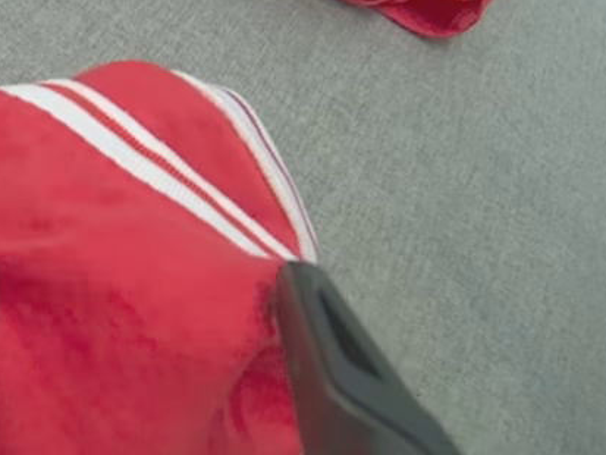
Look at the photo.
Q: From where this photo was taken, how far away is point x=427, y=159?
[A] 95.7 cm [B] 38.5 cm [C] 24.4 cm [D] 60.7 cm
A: [C]
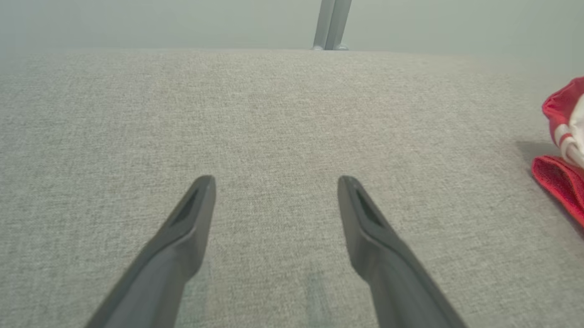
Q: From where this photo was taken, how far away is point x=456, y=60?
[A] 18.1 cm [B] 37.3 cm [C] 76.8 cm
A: [B]
